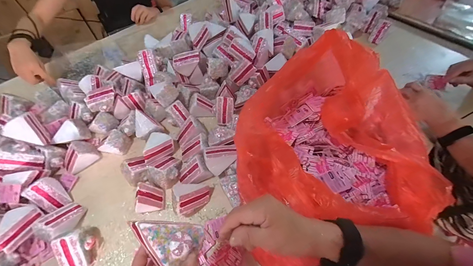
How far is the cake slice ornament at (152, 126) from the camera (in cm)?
61.7
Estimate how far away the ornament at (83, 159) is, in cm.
57.1
